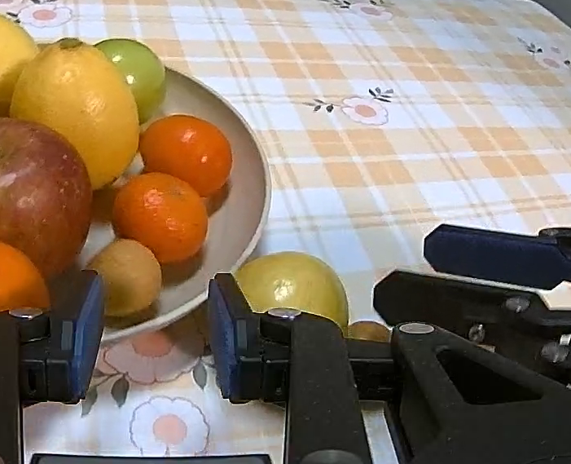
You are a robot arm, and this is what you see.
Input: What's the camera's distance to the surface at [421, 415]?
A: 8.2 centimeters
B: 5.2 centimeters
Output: A
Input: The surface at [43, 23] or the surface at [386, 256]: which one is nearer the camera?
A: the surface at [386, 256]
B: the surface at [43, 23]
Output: A
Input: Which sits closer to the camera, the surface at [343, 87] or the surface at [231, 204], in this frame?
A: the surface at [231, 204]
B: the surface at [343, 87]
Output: A
